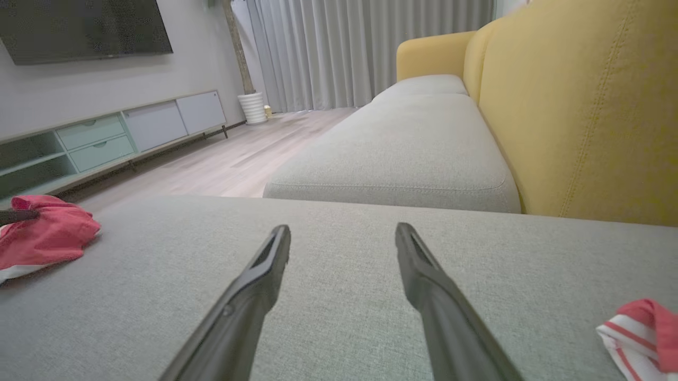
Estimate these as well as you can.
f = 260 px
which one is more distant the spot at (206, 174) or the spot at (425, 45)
spot at (425, 45)
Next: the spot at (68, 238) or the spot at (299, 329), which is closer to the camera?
spot at (299, 329)
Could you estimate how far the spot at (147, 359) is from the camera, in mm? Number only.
193
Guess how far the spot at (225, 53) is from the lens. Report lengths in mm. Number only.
3099
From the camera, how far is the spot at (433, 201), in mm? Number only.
482
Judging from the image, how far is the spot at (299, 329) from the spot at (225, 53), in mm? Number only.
3778
